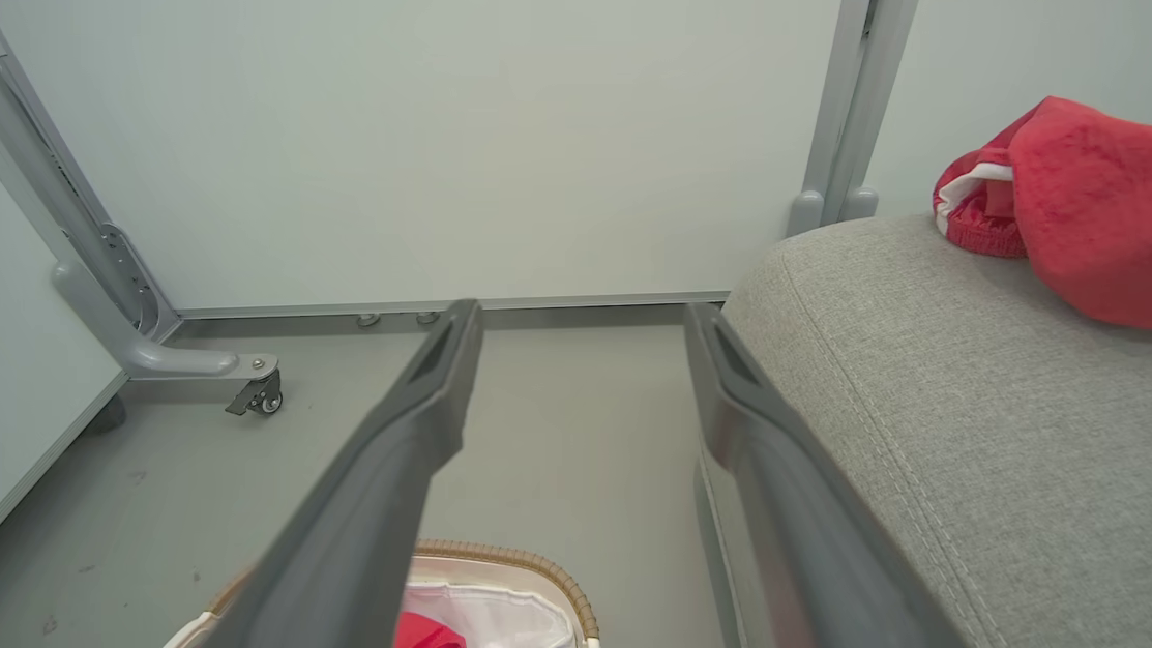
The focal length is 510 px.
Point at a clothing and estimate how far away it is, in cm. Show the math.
Position in the image: (1103, 208)
Endpoints: (1068, 302), (1104, 115)
Size in pixels = √((1104 − 1068)² + (302 − 115)²) = 190 px
Actual size ≈ 9.5 cm
Depth = focal length × actual size ÷ size in pixels = 510 × 9.5 ÷ 190 = 25.5 cm
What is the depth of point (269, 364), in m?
0.695
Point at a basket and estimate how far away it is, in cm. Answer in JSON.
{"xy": [524, 561], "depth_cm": 38.5}
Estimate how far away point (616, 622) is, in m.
0.474
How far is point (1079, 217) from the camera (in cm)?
24.4
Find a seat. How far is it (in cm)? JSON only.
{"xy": [938, 389], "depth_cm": 25.2}
